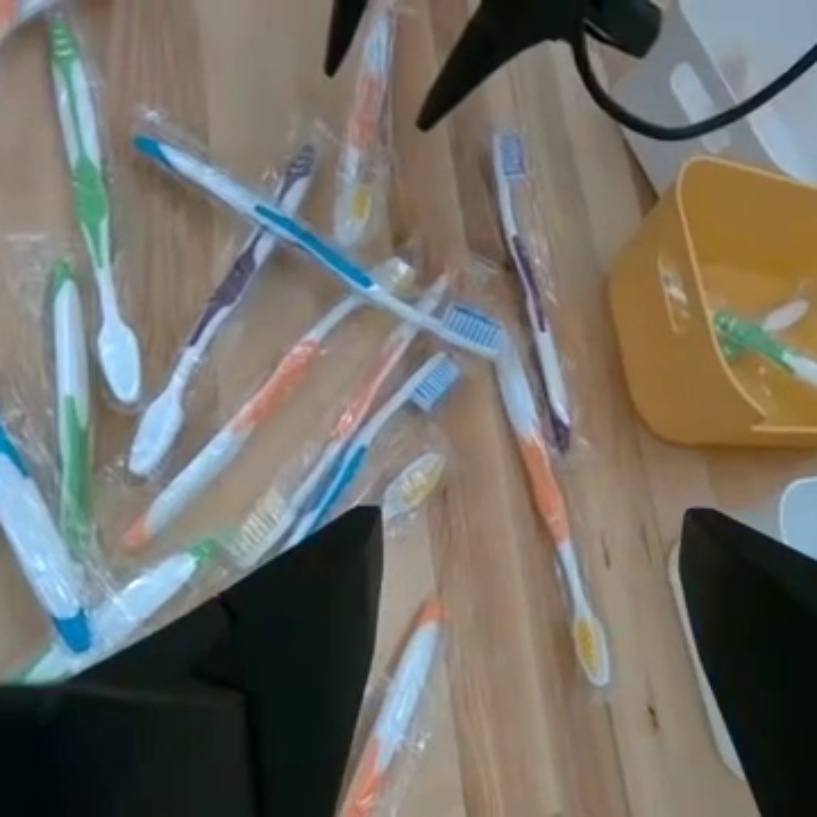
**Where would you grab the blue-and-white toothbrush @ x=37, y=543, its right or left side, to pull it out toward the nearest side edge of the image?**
Left.

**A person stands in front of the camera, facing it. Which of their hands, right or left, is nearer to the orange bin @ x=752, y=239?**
Left.

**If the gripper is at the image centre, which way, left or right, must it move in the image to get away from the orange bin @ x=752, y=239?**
Left.

